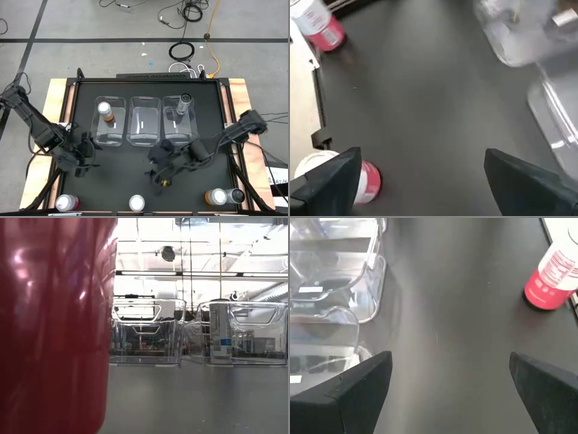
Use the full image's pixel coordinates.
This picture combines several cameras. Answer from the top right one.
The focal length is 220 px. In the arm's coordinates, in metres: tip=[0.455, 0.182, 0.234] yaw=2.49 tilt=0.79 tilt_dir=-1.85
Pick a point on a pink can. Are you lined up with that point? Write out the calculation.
Pink can: at (369, 183)
Where the gripper would land if it went straight down: (467, 185)
Gap right in the picture ≈ -0.123 m
Gap up in the picture ≈ 0.002 m
Picture right, in the arm's axes = (cos(yaw), sin(yaw)) = (cos(2.49), sin(2.49)) = (-0.795, 0.606)
Picture up, in the arm's axes = (-sin(yaw), cos(yaw)) = (-0.606, -0.795)
Move = gap right * picture right + gap up * picture up = -0.123 * (-0.795, 0.606) + 0.002 * (-0.606, -0.795) = (0.097, -0.076) m
Goal = tip + move = (0.455, 0.182) + (0.097, -0.076) = (0.552, 0.106) m
Length of the move = sqrt(0.097^2 + (-0.076)^2) = 0.123 m
Lined up (within 0.02 m)? 0.123 >= 0.02, so no
